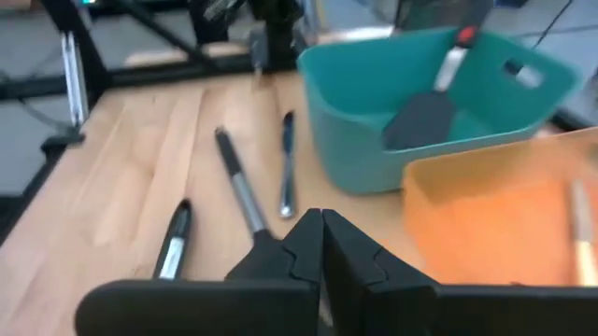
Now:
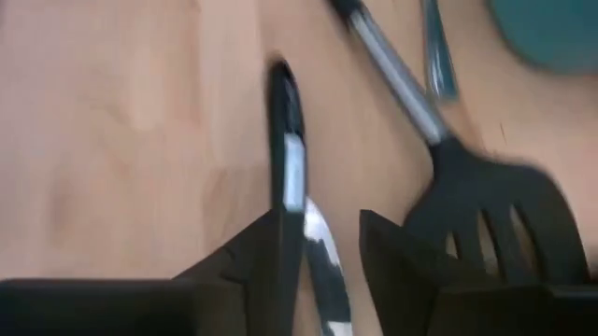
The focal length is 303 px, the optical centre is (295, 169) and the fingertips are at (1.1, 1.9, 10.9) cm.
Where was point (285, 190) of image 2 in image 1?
[162, 268]
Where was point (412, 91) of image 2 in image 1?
[253, 210]
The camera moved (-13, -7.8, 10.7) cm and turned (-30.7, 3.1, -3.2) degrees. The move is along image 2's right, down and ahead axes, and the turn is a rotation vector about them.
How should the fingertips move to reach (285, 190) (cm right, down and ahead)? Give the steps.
Match in image 1: (162, 268)
Lens distortion: small
With the camera's turn undone = (162, 268) rotated by (30.7, -3.1, 3.2) degrees = (144, 93)
Disparity in x = 144 − 285 = -141 px
Pixels from centre = 144 − 295 = -151 px
Depth = (focal length × move right − pixels from centre × move ahead) / disparity = (303 × (-13) − (-151) × 10.7) / (-141) = (-3939 − (-1615.7)) / (-141) = -2323.3 / (-141) = 16.5 cm
Right of the camera = (x − centre x) × depth / focal length = (285 − 295) × 16.5 / 303 = -0.5 cm
Down from the camera = (y − centre y) × depth / focal length = (190 − 169) × 16.5 / 303 = 1.1 cm
Offset = (right, down, depth) − fingertips = (-0.5, 1.1, 16.5) − (1.1, 1.9, 10.9) = (-1.6, -0.8, 5.6) cm
Is that point where the fingertips would close? no
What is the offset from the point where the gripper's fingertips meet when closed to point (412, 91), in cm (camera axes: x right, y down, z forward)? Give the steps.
Match in image 1: (253, 210)
Lens distortion: small
With the camera's turn undone = (253, 210) rotated by (30.7, -3.1, 3.2) degrees = (234, 37)
Disparity in x = 234 − 412 = -178 px
Pixels from centre = 234 − 295 = -61 px
Depth = (focal length × move right − pixels from centre × move ahead) / disparity = (303 × (-13) − (-61) × 10.7) / (-178) = (-3939 − (-652.7)) / (-178) = -3286.3 / (-178) = 18.5 cm
Right of the camera = (x − centre x) × depth / focal length = (412 − 295) × 18.5 / 303 = 7.1 cm
Down from the camera = (y − centre y) × depth / focal length = (91 − 169) × 18.5 / 303 = -4.8 cm
Offset = (right, down, depth) − fingertips = (7.1, -4.8, 18.5) − (1.1, 1.9, 10.9) = (6.0, -6.7, 7.6) cm
Is that point where the fingertips would close? no
